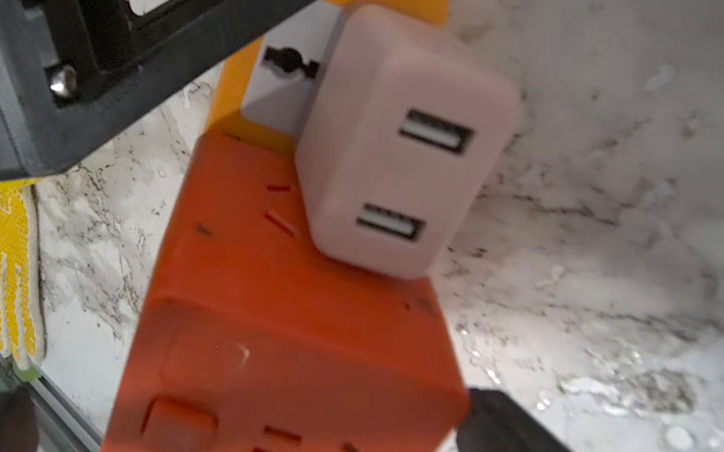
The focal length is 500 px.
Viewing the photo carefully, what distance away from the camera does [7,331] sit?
35.4 cm

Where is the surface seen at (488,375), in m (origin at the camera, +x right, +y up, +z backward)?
(0.033, -0.039, -0.166)

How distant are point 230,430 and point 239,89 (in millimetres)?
70

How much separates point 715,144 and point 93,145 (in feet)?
0.442

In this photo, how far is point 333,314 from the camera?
0.306ft

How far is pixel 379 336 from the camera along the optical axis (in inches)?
3.77

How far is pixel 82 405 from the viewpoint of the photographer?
31.5 cm

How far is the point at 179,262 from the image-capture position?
0.085 m

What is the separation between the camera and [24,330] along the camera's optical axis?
13.20 inches

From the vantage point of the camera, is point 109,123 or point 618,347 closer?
point 109,123

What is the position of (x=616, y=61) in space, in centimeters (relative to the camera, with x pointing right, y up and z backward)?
(5.8, 3.7, -13.2)

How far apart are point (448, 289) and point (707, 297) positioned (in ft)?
0.188

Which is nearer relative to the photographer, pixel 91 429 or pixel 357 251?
pixel 357 251

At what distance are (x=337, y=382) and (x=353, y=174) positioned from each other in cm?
3.3

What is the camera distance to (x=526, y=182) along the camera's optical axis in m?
0.149

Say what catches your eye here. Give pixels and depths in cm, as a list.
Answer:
- orange cube plug (278, 375): 8.8 cm
- pink USB charger (401, 146): 9.0 cm

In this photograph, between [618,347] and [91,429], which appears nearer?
[618,347]

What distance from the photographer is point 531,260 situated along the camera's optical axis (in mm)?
152
